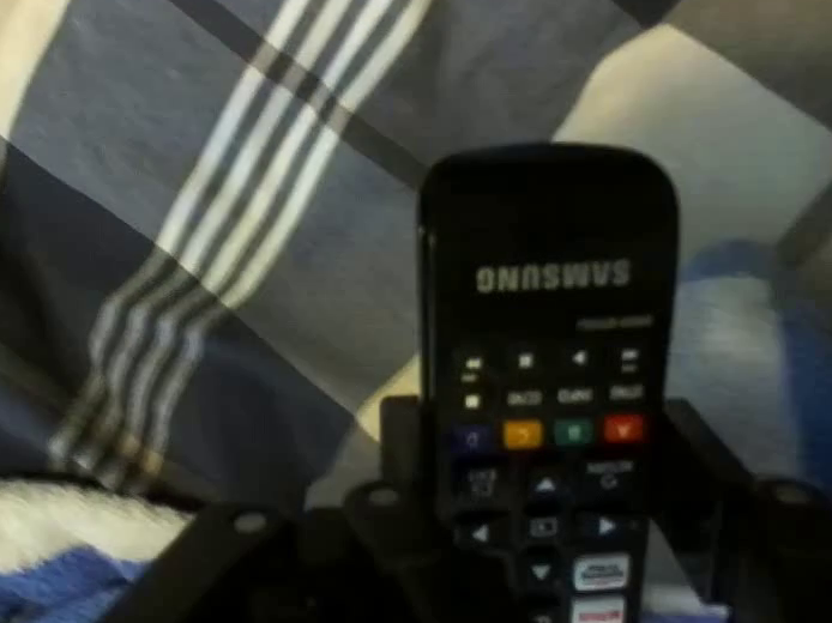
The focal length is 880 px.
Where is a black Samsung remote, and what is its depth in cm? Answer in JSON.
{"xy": [548, 303], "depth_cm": 13.9}
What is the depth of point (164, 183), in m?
0.30
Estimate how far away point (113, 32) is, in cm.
28.3
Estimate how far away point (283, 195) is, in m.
0.29
